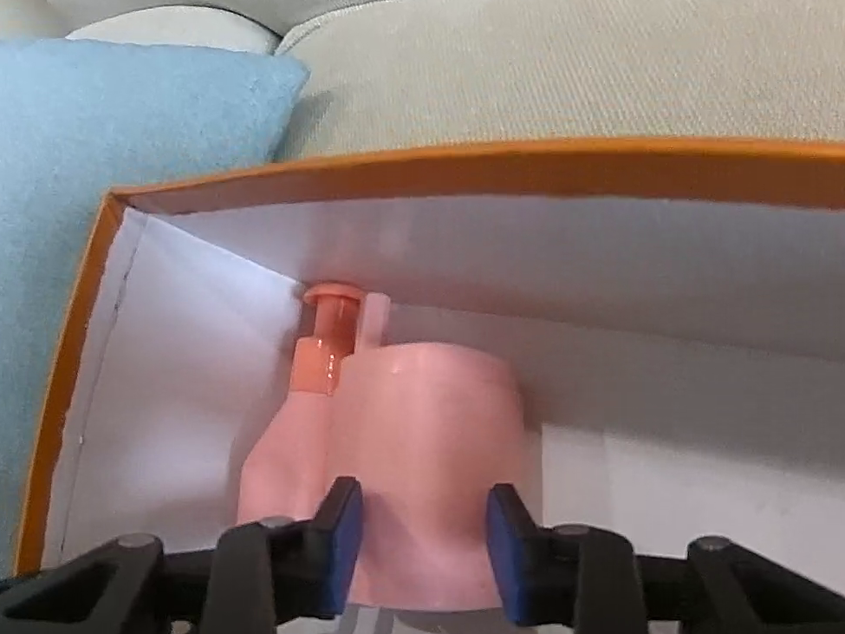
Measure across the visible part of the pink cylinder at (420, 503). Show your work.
Physical size ≈ 6.0 cm
Edge pixels: (410, 608), (436, 343)
Size in pixels = √((436 - 410)² + (608 - 343)²) = 266 px
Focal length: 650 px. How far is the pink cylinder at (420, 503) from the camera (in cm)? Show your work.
Depth = focal length · physical size / size in pixels = 650 · 6.0 / 266 = 14.7 cm
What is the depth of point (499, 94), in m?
0.288
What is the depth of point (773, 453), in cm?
14.5
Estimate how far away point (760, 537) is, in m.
0.140
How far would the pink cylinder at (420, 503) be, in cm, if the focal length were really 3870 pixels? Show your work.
Depth = focal length · physical size / size in pixels = 3870 · 6.0 / 266 = 87.3 cm
